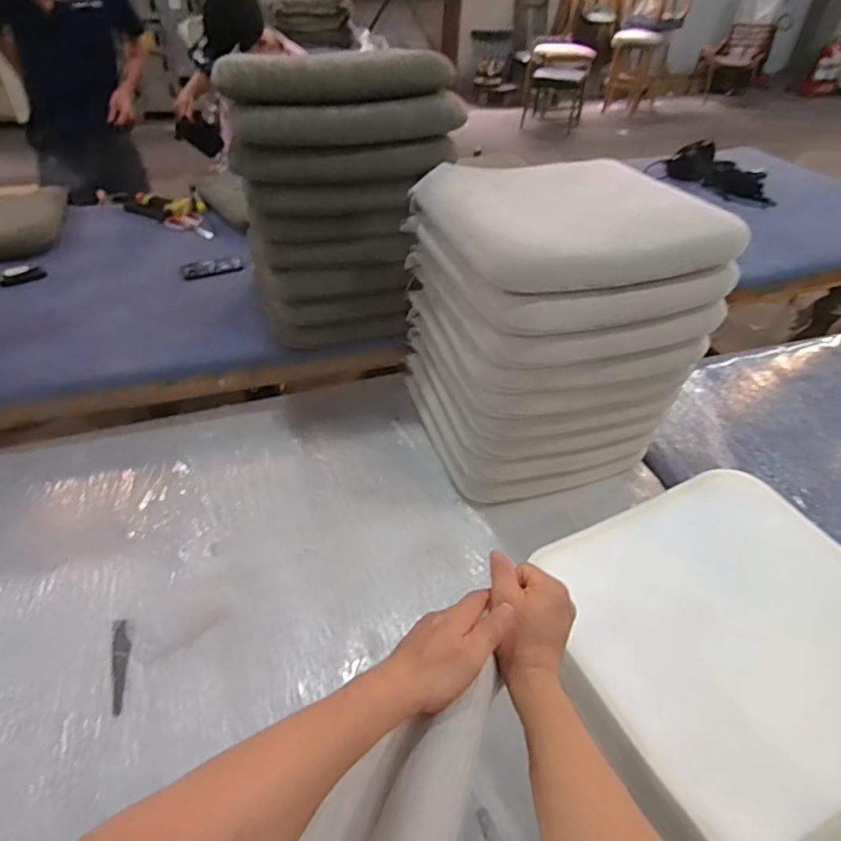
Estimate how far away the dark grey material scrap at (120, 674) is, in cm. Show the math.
Opposite edges: (123, 619), (117, 716)
Physical size ≈ 15.6 cm
Apparent size = sqrt((123 - 117)^2 + (716 - 619)^2) = 97 px
Focal length ≈ 560 px
Distance from the camera = focal length * physical size / apparent size = 560 * 15.6 / 97 = 90.1 cm
